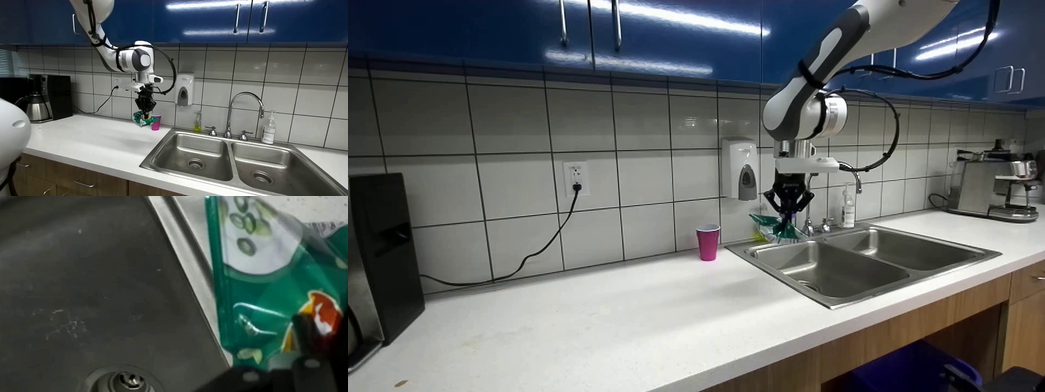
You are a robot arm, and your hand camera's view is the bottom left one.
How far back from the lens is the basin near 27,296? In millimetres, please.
Roughly 529 mm.
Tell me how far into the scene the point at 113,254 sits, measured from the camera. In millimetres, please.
I'd say 495 mm.
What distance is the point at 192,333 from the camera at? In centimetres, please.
About 52.9 cm.
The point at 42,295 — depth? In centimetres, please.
It's 52.8 cm away.
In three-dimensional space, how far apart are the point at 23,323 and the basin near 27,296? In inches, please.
Approximately 1.5 in.
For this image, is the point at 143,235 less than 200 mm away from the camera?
No.
